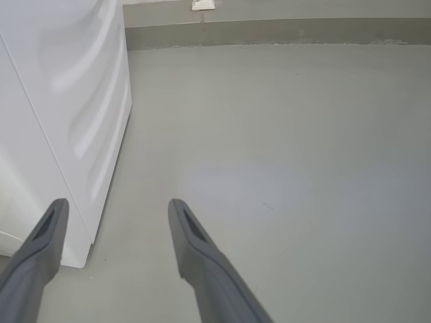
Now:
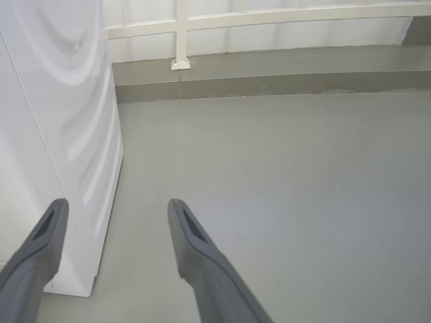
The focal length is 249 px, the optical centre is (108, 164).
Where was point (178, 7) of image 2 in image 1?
out of view
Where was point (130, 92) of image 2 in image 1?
[143, 37]
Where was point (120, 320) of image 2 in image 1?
[119, 296]
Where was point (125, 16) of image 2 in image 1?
out of view
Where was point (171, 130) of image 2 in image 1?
[188, 81]
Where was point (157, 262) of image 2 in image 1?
[166, 231]
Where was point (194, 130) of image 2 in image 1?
[215, 82]
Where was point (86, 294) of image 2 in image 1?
[81, 264]
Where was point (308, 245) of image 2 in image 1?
[351, 219]
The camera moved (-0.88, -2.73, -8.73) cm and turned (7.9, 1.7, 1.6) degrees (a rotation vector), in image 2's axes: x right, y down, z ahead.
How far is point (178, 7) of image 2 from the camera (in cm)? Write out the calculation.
In image 1: out of view, so can't triangulate
Depth by eye ≈ 78.8 cm
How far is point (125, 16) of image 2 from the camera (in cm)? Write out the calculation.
In image 1: out of view, so can't triangulate
Depth by eye ≈ 85.6 cm
